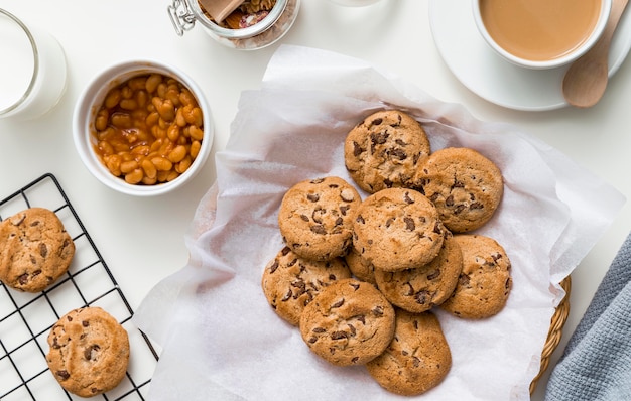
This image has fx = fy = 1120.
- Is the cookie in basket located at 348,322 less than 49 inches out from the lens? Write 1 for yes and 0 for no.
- 1
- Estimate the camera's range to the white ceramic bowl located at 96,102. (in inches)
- 30.5 inches
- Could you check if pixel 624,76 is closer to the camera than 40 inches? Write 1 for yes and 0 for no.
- 1
